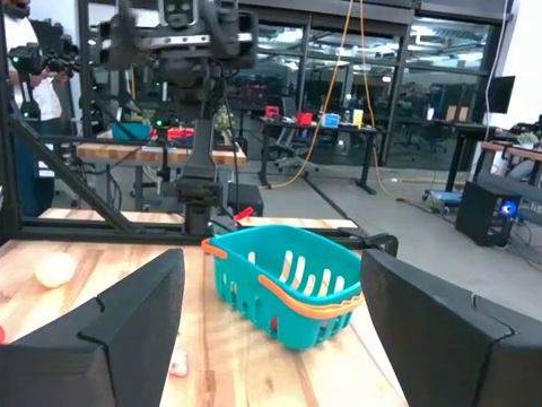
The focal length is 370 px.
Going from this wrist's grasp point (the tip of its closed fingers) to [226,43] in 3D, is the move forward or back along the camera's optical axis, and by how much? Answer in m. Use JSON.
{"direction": "forward", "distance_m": 0.280}

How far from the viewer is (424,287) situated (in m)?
0.082

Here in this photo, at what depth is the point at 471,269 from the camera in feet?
9.631

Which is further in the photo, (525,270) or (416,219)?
(416,219)

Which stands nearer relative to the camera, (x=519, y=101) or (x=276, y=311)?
(x=276, y=311)

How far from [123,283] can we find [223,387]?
0.372 m

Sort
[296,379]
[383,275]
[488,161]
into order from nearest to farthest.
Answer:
1. [383,275]
2. [296,379]
3. [488,161]

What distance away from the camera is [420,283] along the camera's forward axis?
3.30 inches

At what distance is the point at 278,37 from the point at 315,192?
203.6 cm

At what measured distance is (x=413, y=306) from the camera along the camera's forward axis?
0.271 ft

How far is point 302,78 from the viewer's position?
189.38 inches

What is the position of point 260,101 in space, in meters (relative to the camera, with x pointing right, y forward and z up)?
(-0.146, 4.787, 1.333)

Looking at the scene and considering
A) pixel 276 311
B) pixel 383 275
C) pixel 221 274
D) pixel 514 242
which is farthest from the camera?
pixel 514 242

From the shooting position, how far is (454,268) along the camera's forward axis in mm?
2920

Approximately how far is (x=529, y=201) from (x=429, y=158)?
215.4 centimetres

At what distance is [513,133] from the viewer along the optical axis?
3.851 metres

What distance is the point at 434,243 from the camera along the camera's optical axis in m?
3.407

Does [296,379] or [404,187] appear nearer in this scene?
[296,379]

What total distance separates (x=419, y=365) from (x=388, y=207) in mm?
4449

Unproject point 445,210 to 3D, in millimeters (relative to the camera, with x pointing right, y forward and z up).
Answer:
(1984, 4294, -84)

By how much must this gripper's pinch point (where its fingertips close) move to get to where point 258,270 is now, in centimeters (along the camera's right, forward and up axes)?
(-2.1, 34.6, -6.5)

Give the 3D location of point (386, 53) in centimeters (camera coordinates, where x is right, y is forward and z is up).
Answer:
(152.1, 491.1, 197.6)

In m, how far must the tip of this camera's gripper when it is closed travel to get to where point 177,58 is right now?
0.381

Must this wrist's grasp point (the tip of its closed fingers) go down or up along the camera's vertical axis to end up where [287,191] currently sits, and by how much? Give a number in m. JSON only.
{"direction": "up", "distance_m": 0.161}

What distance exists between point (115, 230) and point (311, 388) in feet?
1.654

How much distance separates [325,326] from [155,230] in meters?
0.433

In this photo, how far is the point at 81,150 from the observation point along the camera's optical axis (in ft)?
5.322
